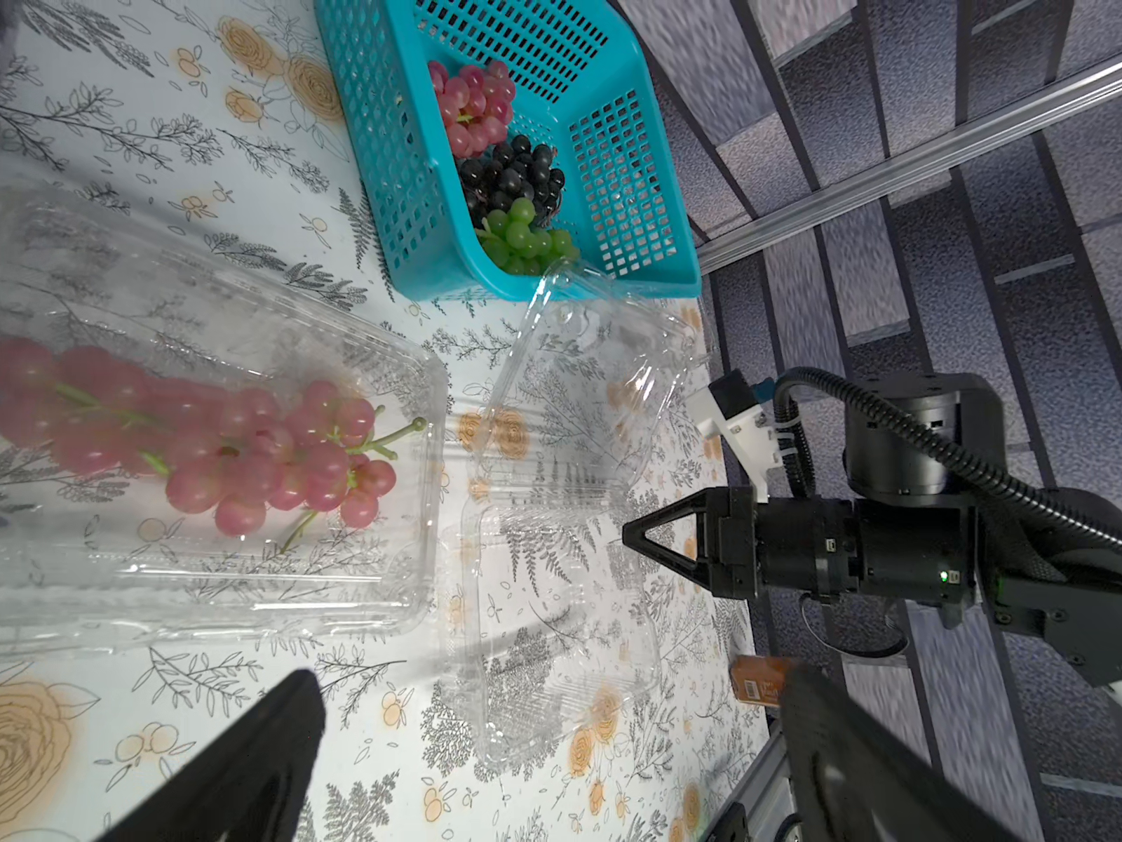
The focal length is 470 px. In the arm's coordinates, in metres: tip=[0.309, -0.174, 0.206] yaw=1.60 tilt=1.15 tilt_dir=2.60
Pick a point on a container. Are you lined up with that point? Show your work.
Container: at (17, 556)
Going straight down, the gripper lands at: (213, 657)
Gap right in the picture ~ -0.070 m
Gap up in the picture ~ 0.033 m
Picture right, in the arm's axes = (cos(yaw), sin(yaw)) = (cos(1.60), sin(1.60)) = (-0.029, 1.000)
Picture up, in the arm's axes = (-sin(yaw), cos(yaw)) = (-1.000, -0.029)
Move = gap right * picture right + gap up * picture up = -0.070 * (-0.029, 1.000) + 0.033 * (-1.000, -0.029) = (-0.031, -0.071) m
Goal = tip + move = (0.309, -0.174) + (-0.031, -0.071) = (0.278, -0.245) m
Length of the move = sqrt((-0.031)**2 + (-0.071)**2) = 0.077 m
Lined up (within 0.02 m)? 0.077 >= 0.02, so no
